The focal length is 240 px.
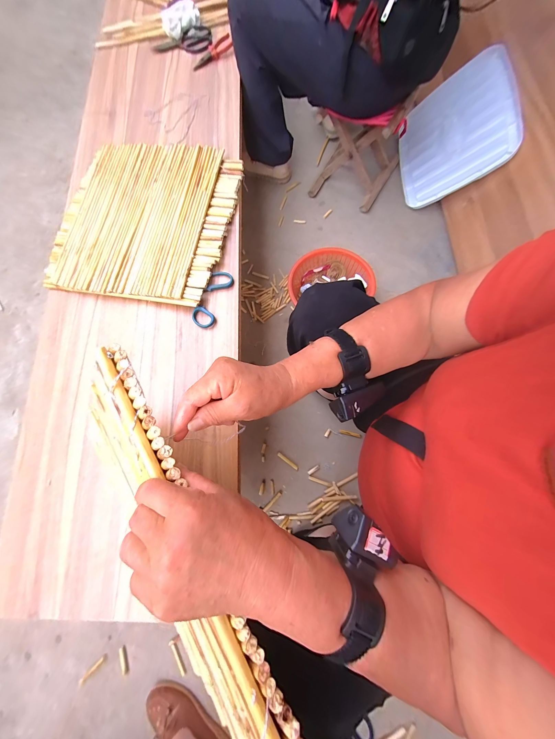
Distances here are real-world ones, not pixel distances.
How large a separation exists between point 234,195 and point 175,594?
0.759 metres

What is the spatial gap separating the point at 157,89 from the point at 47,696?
1.770 m

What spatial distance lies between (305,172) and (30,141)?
129.2cm

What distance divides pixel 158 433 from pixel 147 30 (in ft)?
4.559

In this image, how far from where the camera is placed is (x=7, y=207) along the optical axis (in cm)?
107.5

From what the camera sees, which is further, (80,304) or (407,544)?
(80,304)

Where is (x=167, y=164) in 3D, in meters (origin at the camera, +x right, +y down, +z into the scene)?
(-0.297, -0.555, 0.656)

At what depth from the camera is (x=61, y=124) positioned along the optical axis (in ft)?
3.622

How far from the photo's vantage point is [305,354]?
279 millimetres

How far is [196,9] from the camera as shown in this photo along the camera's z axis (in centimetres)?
79.8

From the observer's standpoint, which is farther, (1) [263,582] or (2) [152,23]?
(2) [152,23]

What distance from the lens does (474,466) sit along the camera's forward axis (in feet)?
0.721

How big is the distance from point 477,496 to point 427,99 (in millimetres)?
1394

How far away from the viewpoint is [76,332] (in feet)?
1.940

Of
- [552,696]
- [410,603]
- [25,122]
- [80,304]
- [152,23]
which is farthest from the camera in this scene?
[25,122]

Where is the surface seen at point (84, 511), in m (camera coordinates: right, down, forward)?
(-0.399, 0.293, 0.502)

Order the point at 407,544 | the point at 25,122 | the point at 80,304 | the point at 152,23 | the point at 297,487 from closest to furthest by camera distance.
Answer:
the point at 407,544
the point at 80,304
the point at 297,487
the point at 152,23
the point at 25,122

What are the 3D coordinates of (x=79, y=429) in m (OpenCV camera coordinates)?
(-0.442, 0.134, 0.541)

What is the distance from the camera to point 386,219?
905mm

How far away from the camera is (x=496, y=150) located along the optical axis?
29.16 inches

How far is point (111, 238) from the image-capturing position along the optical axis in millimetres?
618

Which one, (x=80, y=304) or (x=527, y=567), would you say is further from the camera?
(x=80, y=304)

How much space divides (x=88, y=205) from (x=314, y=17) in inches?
28.59
